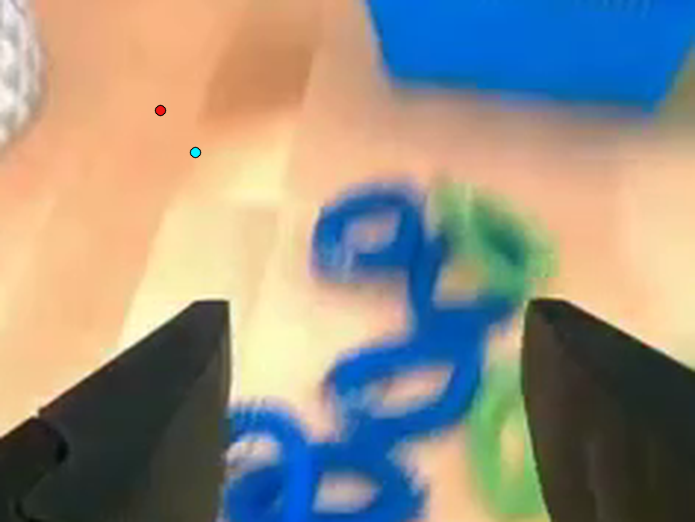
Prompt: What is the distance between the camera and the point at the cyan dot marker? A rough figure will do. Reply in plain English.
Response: Roughly 42 cm from the viewpoint.

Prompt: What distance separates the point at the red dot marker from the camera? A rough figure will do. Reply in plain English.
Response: The camera is 44 cm from the point at the red dot marker.

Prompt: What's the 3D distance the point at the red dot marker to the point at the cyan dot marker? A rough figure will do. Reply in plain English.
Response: approx 4 cm

